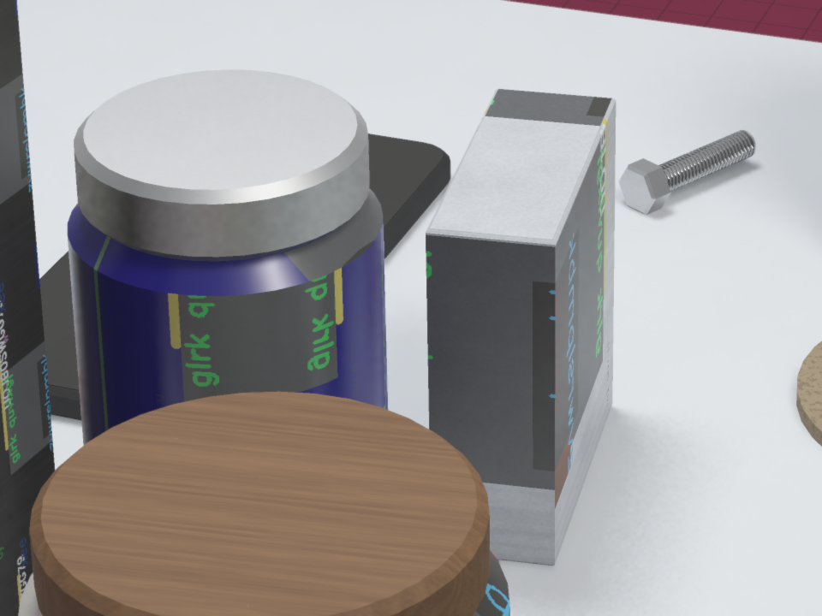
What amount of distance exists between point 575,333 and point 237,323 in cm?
14.2

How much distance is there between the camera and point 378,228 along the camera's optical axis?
65.9cm

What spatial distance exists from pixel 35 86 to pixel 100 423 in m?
0.342

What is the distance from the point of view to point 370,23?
1.028m

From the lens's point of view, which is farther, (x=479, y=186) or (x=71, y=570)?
(x=479, y=186)

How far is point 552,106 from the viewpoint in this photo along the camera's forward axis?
30.86 inches

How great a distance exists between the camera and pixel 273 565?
54.4 cm

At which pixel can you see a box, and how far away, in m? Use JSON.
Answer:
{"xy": [526, 310], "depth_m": 0.736}

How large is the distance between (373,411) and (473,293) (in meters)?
0.154

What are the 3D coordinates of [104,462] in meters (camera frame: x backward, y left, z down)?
(-0.573, 0.051, 0.026)

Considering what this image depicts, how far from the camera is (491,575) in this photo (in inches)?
22.51

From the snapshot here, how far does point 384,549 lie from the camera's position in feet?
1.797

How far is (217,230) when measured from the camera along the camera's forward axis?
633 millimetres

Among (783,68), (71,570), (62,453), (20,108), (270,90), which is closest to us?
(71,570)

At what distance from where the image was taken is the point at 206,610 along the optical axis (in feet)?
1.750

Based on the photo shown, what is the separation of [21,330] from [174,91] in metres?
0.064

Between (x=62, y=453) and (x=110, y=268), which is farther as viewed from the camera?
(x=62, y=453)

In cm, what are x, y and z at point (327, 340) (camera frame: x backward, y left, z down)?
(-65.0, 1.6, 0.6)
